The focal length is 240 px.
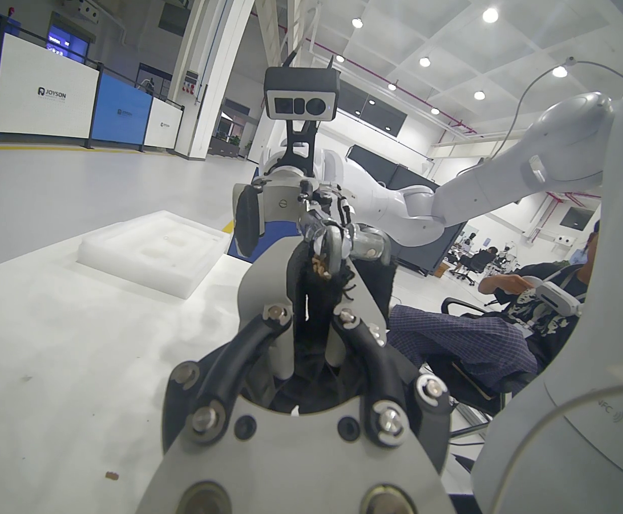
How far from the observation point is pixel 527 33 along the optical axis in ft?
10.92

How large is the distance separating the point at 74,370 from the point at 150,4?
299.29 inches

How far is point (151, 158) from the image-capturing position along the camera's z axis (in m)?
4.18

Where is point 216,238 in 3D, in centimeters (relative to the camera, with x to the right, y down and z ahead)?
(-25.8, -5.1, 64.3)

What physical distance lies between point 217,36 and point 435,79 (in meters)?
4.86

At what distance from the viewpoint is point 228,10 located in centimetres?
390.1

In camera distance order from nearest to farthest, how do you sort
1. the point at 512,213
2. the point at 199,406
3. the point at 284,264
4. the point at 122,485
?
the point at 199,406 → the point at 284,264 → the point at 122,485 → the point at 512,213

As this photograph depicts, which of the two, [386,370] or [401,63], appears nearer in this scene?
[386,370]

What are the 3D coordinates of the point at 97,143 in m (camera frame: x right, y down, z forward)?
(-3.339, -1.782, 3.421)

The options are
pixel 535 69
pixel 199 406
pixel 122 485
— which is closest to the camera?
pixel 199 406

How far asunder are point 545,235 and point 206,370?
9.08 metres

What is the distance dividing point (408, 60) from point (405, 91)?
120.7 cm

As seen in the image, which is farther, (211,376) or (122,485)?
(122,485)

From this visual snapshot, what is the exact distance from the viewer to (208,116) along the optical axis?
197.09 inches

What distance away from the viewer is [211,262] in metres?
0.54

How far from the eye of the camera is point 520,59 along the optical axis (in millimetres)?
3849

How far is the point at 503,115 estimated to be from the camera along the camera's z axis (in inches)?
217.91

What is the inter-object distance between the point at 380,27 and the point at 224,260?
6603 millimetres

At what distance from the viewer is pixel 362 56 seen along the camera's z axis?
6.13m

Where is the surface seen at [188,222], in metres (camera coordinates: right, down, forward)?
(-0.345, -0.098, 0.654)

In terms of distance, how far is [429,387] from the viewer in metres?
0.07

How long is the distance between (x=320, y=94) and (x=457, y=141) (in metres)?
8.57

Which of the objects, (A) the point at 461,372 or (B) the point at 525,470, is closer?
(B) the point at 525,470
